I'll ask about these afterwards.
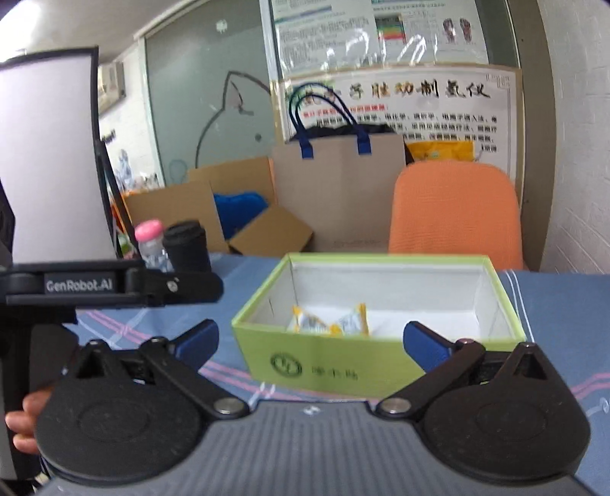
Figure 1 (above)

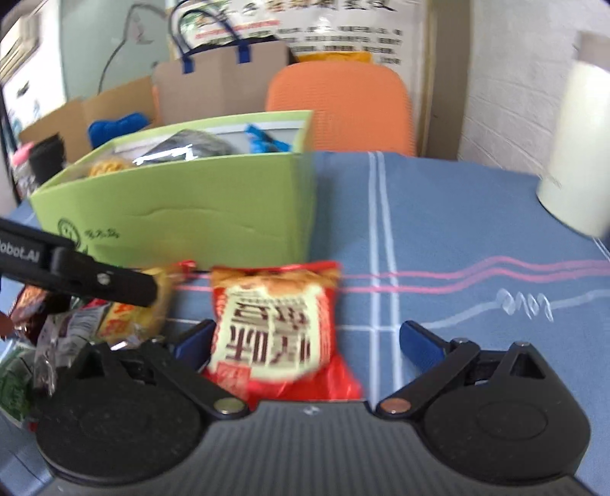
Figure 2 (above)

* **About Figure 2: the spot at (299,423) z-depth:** 51 mm.
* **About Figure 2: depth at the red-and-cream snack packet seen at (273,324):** 125 mm.
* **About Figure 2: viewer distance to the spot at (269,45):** 636 mm.
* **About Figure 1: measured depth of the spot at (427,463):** 38 mm.
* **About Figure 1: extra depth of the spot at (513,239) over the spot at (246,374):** 290 mm.
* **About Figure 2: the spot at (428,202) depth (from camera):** 297 mm.
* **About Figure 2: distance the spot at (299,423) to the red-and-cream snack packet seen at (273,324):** 76 mm.
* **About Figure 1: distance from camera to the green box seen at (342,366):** 257 mm.
